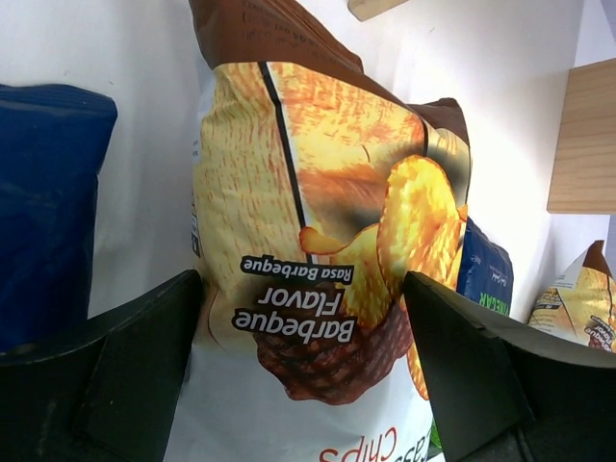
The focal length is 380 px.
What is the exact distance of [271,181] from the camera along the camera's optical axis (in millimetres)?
105

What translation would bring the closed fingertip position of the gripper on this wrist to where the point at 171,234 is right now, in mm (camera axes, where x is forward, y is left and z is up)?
(16, 59, 19)

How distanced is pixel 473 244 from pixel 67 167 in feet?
0.87

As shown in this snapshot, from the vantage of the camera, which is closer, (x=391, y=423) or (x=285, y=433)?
(x=285, y=433)

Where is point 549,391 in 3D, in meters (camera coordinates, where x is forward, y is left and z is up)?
(0.063, -0.041, -0.027)

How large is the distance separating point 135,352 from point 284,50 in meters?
0.09

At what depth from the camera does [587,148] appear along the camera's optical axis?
1.501ft

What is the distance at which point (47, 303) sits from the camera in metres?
0.12

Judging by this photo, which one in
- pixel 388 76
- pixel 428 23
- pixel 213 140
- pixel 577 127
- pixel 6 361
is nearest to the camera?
pixel 6 361

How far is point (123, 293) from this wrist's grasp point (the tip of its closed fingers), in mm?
75

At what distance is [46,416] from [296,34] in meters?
0.11

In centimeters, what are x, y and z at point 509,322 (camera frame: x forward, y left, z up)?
(9.5, -5.1, -2.2)

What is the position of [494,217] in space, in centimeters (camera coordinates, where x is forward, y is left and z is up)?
(37.4, -18.5, 1.8)

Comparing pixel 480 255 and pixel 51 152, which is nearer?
pixel 51 152

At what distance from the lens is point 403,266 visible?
0.13 m

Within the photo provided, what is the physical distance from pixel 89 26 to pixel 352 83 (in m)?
0.10

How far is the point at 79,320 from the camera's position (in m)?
0.13

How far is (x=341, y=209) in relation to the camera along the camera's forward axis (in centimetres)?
11.4

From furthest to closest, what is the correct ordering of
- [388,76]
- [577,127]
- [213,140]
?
[577,127]
[388,76]
[213,140]

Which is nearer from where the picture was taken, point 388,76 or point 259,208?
point 259,208

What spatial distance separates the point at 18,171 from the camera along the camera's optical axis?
0.371ft

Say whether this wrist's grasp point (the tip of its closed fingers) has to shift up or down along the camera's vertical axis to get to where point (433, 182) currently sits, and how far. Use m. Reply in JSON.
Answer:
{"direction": "up", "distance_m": 0.039}

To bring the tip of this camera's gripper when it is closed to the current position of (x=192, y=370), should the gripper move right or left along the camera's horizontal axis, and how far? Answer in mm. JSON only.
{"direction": "left", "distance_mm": 35}

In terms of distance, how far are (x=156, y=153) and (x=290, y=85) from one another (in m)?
0.08

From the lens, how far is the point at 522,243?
42.6 cm

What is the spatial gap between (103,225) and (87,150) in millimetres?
32

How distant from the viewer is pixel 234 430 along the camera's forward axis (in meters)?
0.12
